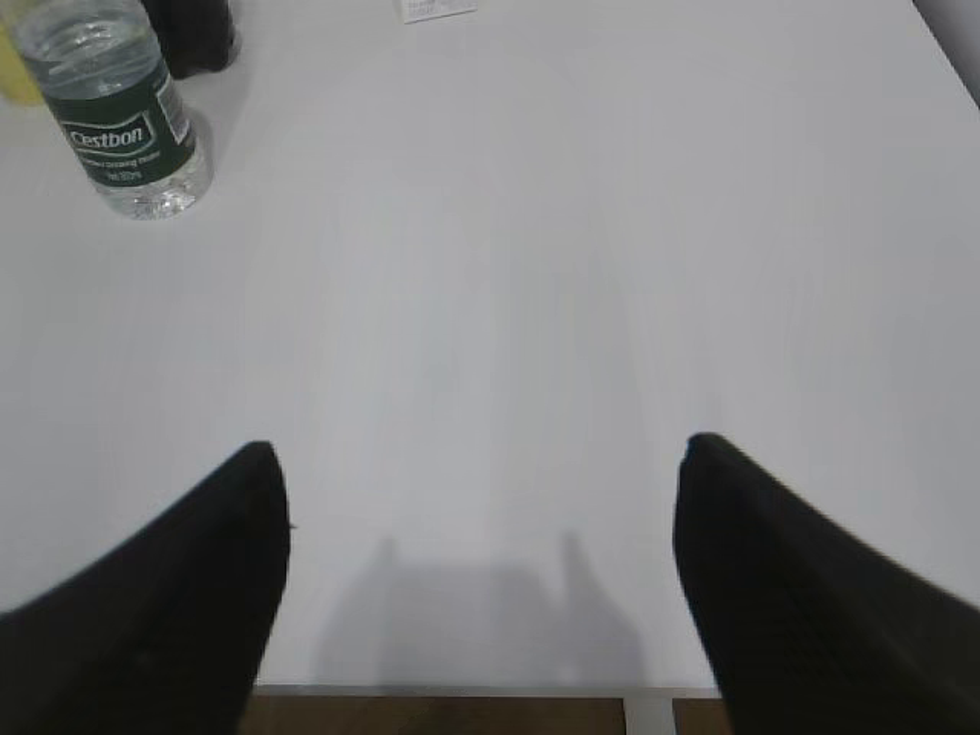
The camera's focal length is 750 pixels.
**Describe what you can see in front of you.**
A mostly empty white tabletop fills the view, with two dark gripper fingers reaching in from the bottom corners. In the upper left there is a clear water bottle with a dark green label, with a black object and something yellow partly visible behind it. A small white item with printed text is cut off at the top edge.

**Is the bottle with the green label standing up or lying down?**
It is standing upright.

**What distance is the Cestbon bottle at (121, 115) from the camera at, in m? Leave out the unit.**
0.333

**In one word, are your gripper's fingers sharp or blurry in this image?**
Blurry

